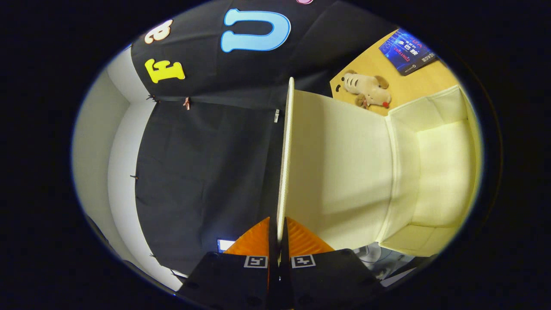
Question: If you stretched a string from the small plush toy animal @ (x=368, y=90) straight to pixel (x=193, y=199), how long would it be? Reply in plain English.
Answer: About 109.8 centimetres, straight-line.

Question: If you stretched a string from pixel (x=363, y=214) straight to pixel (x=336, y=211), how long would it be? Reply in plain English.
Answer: About 5.9 centimetres, straight-line.

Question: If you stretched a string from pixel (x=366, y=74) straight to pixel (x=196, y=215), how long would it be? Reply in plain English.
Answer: About 127.3 centimetres, straight-line.

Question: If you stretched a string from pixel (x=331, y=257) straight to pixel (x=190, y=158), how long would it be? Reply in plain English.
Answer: About 95.6 centimetres, straight-line.

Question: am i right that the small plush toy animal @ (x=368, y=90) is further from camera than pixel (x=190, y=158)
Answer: No

